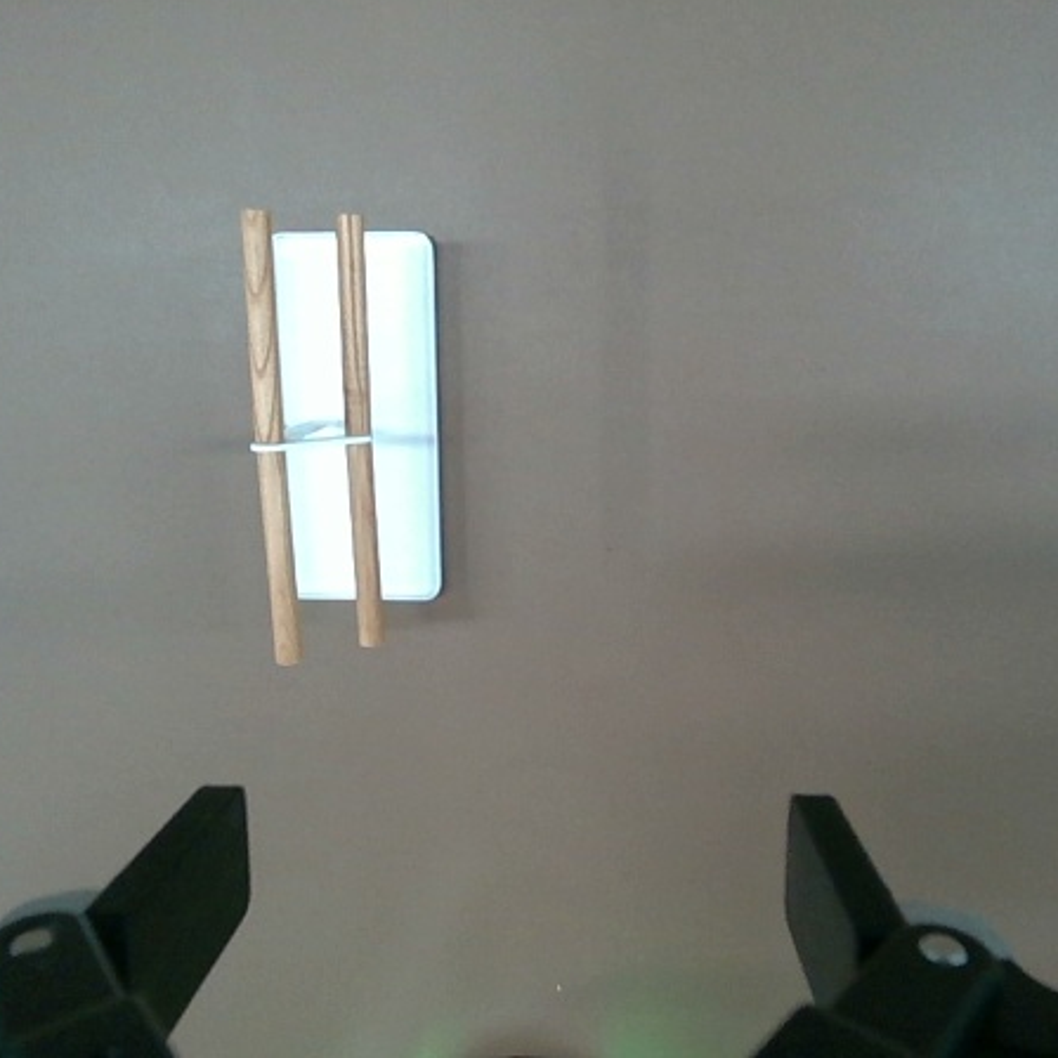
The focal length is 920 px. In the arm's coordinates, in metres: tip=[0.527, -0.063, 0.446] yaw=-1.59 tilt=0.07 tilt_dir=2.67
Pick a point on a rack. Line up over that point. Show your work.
Rack: at (350, 433)
Going straight down, the gripper lands at: (581, 495)
Error right in the image: about -0.122 m
Error up in the image: about 0.051 m
Image right, in the arm's axes = (cos(yaw), sin(yaw)) = (cos(-1.59), sin(-1.59)) = (-0.019, -1.000)
Image up, in the arm's axes = (-sin(yaw), cos(yaw)) = (1.000, -0.019)
Move = error right * image right + error up * image up = -0.122 * (-0.019, -1.000) + 0.051 * (1.000, -0.019) = (0.053, 0.121) m
Target = tip + move = (0.527, -0.063) + (0.053, 0.121) = (0.580, 0.058) m
Distance to move = sqrt(0.053^2 + 0.121^2) = 0.132 m
Lined up before moving (within 0.02 m)? 0.132 >= 0.02, so no
